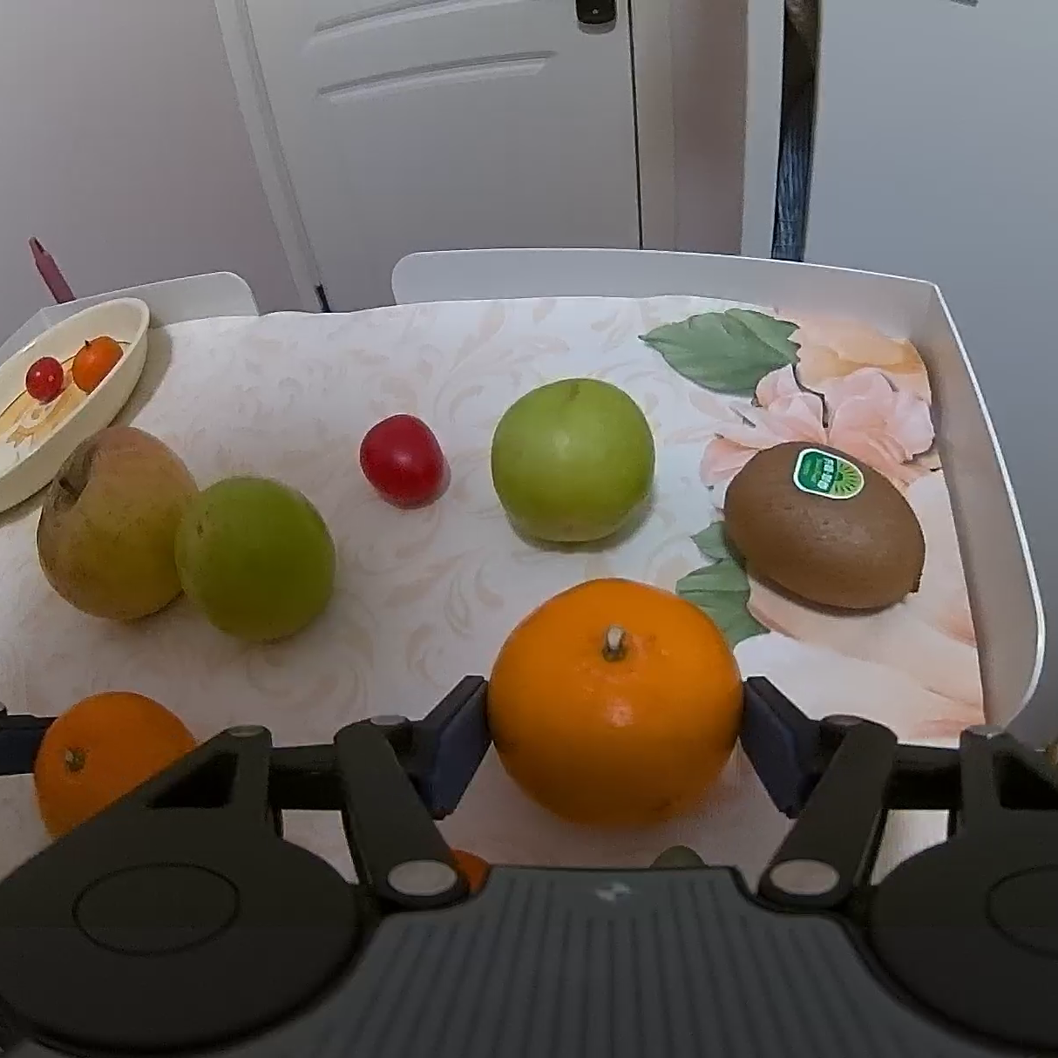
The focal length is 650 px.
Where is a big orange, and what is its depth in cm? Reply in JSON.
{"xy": [613, 694], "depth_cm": 11.6}
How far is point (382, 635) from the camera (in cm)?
19.7
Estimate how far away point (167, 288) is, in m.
0.332
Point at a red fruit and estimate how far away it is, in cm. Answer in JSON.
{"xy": [401, 454], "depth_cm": 22.2}
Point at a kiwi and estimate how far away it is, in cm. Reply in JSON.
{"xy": [817, 525], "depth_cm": 17.6}
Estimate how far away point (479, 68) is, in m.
0.903
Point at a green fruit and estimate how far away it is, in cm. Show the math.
Position in the image: (570, 450)
Opposite edges: (491, 460), (654, 460)
Span in pixels = 654 - 491 = 163 px
Physical span ≈ 5.1 cm
Depth = focal length · physical span / span in pixels = 650 · 5.1 / 163 = 20.3 cm
